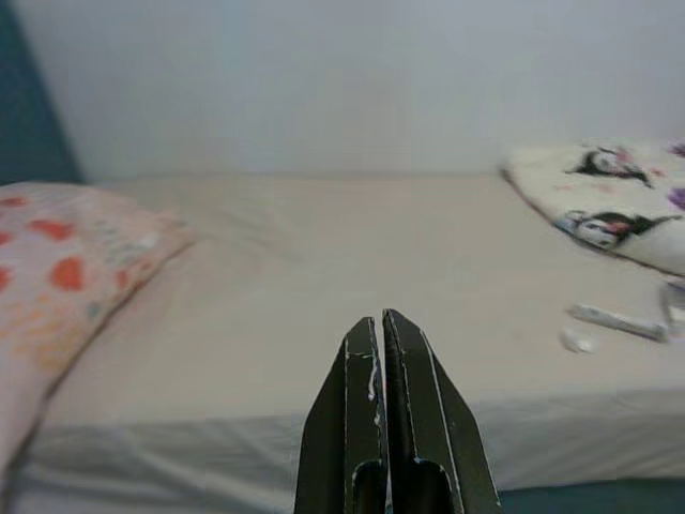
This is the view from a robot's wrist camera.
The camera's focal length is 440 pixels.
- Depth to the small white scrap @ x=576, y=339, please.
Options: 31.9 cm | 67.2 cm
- 67.2 cm
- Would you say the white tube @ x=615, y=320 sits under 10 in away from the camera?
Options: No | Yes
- No
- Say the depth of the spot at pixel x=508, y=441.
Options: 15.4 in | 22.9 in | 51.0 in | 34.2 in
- 22.9 in
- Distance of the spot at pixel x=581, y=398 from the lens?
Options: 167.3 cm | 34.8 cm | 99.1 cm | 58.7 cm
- 58.7 cm
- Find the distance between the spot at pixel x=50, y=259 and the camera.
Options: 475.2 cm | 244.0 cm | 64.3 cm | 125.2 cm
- 64.3 cm
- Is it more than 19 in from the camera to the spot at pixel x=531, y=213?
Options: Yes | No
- Yes
